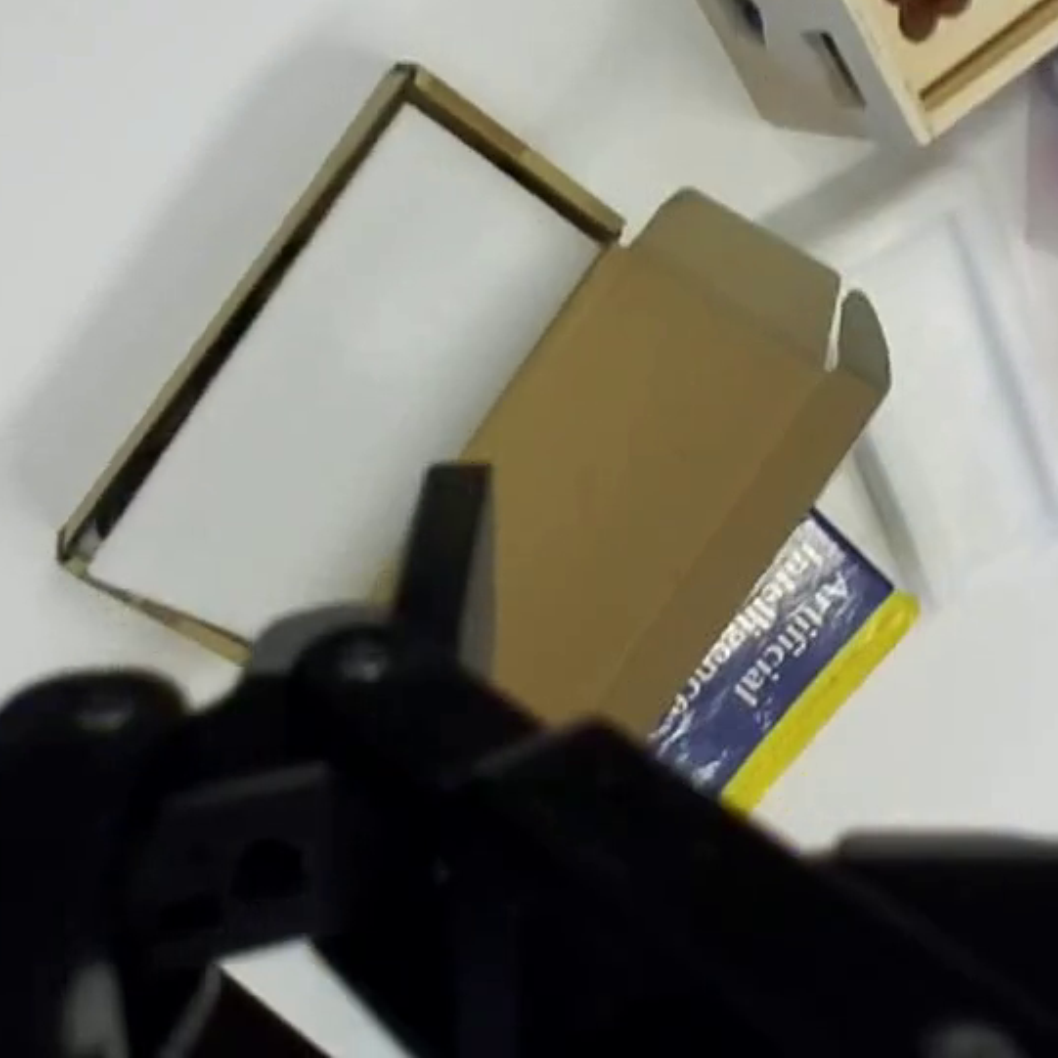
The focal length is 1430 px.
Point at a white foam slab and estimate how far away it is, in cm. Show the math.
Pixel: (409, 311)
Edges: (202, 616), (502, 175)
Span in pixels = √((502 - 202)² + (616 - 175)²) = 533 px
Actual span ≈ 24.0 cm
Depth = focal length · actual span / span in pixels = 1430 · 24.0 / 533 = 64.4 cm
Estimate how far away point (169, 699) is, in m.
0.110
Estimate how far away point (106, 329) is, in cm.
64.4
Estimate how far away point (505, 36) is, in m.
0.684
